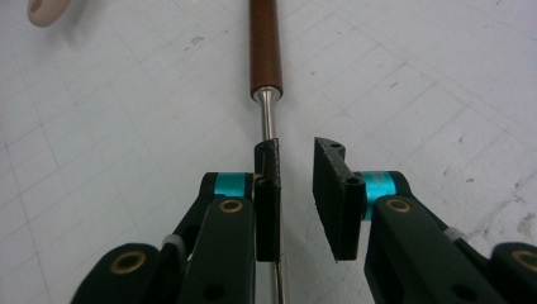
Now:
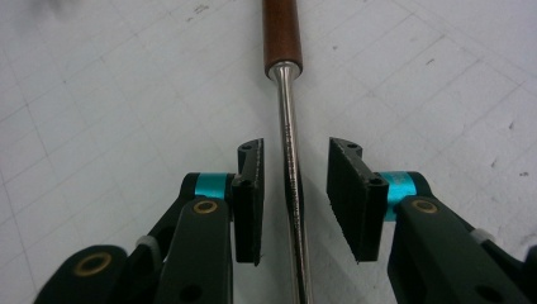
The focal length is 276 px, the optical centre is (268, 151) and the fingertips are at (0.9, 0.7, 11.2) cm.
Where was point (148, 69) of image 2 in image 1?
[150, 92]
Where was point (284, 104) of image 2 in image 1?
[266, 123]
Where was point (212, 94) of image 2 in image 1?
[205, 114]
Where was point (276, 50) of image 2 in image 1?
[260, 76]
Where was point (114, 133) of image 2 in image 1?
[119, 149]
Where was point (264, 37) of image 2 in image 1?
[250, 65]
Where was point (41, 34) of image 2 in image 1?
[55, 62]
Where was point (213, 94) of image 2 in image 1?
[206, 114]
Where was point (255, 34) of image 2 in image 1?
[243, 63]
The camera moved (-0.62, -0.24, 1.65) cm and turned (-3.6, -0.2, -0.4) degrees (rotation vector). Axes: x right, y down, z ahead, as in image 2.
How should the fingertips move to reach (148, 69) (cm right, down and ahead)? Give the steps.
Match in image 1: (150, 92)
Lens distortion: small
With the camera's turn undone = (150, 92) rotated by (3.6, 0.2, 0.4) degrees = (150, 73)
Parallax in y = 73 − 69 = 4 px, too small to triangulate
Depth ≈ 15.1 cm
Right of the camera = (x − centre x) × depth / focal length = (148 − 268) × 15.1 / 276 = -6.6 cm
Down from the camera = (y − centre y) × depth / focal length = (69 − 151) × 15.1 / 276 = -4.5 cm
Offset = (right, down, depth) − fingertips = (-6.6, -4.5, 15.1) − (0.9, 0.7, 11.2) = (-7.5, -5.2, 3.9) cm
Between the fingers? no
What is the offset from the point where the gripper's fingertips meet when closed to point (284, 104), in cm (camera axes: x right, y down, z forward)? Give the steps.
Match in image 1: (266, 123)
Lens distortion: small
With the camera's turn undone = (266, 123) rotated by (3.6, 0.2, 0.4) degrees = (267, 105)
Parallax in x = 267 − 284 = -17 px
Pixels from centre = 267 − 268 = -1 px
Depth = (focal length × move right − pixels from centre × move ahead) / parallax = (276 × (-0.62) − (-1) × 1.65) / (-17) = (-171.12 − (-1.65)) / (-17) = -169.47 / (-17) = 10.0 cm
Right of the camera = (x − centre x) × depth / focal length = (284 − 268) × 10.0 / 276 = 0.6 cm
Down from the camera = (y − centre y) × depth / focal length = (104 − 151) × 10.0 / 276 = -1.7 cm
Offset = (right, down, depth) − fingertips = (0.6, -1.7, 10.0) − (0.9, 0.7, 11.2) = (-0.3, -2.4, -1.2) cm
Between the fingers? no
